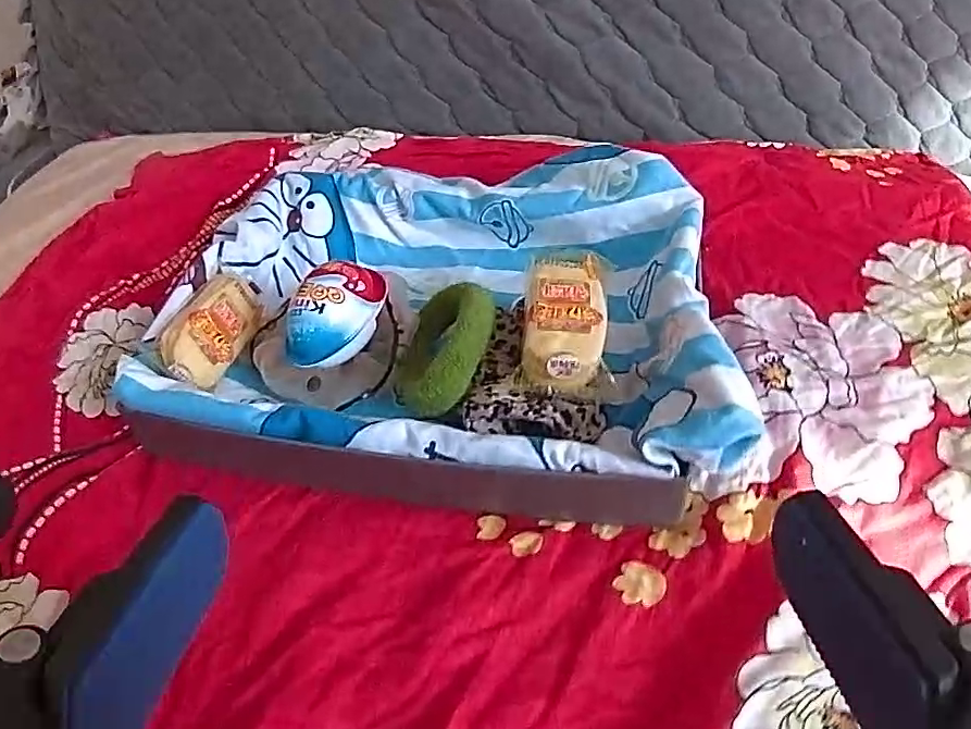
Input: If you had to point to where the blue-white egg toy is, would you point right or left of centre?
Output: Left.
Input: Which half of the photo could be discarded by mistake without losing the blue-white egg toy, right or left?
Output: Right.
